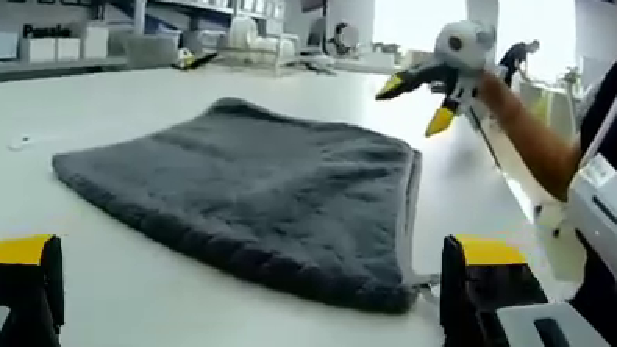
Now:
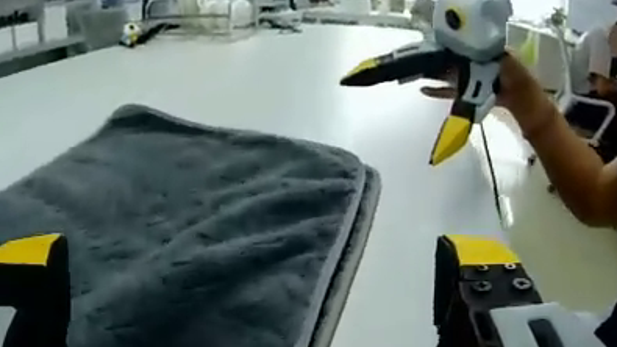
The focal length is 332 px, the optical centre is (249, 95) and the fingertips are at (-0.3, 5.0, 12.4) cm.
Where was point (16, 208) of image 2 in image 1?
[149, 151]
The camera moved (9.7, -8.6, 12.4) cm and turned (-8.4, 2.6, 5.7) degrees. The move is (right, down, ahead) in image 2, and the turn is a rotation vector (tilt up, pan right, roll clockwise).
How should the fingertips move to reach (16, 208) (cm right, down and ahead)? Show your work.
In image 1: (149, 151)
Lens distortion: too large to triangulate
Depth: about 24.6 cm
Right of the camera: about -22.4 cm
Down from the camera: about 10.8 cm
From the fingertips = (right, down, depth) - fingertips = (-22.4, 10.8, 24.6) - (-0.3, 5.0, 12.4) = (-22.1, 5.8, 12.2) cm
If I closed now, would that point be between the fingertips? no
